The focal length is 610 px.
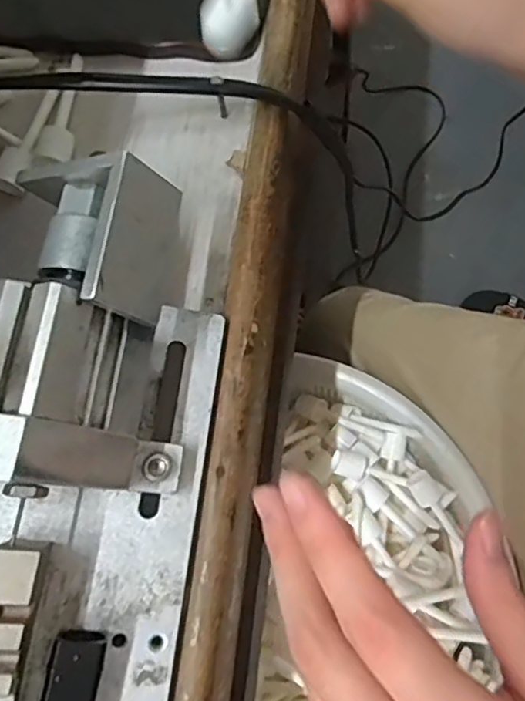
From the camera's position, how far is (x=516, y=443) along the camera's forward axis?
418 millimetres

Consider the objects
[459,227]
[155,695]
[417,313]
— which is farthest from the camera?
[459,227]

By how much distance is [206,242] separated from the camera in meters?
0.323

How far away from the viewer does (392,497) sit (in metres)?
0.449

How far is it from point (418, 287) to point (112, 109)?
77.4 cm

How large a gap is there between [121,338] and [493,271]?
36.39 inches

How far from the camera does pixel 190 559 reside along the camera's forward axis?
0.901 feet

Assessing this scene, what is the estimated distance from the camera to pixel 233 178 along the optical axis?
331mm

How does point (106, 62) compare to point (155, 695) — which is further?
point (106, 62)

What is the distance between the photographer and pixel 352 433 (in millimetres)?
476

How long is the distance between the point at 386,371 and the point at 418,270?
2.070ft

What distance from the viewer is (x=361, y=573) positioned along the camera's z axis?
17.7cm

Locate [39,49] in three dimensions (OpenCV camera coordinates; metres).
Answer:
(-0.134, -0.183, 0.370)

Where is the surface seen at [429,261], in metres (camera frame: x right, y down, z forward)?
(0.300, -0.162, 1.061)

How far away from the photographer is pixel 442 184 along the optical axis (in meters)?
1.064

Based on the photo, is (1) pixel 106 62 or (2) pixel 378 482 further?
(2) pixel 378 482

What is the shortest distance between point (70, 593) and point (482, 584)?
162 millimetres

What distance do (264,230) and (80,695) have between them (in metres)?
0.210

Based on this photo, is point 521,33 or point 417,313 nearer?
point 521,33

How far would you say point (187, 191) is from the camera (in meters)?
0.338

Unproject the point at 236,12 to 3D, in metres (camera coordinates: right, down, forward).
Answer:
(-0.011, -0.145, 0.251)

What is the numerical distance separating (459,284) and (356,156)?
0.297 metres

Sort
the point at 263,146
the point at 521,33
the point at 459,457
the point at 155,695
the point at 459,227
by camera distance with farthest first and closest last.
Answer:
the point at 459,227 > the point at 459,457 > the point at 263,146 > the point at 155,695 > the point at 521,33
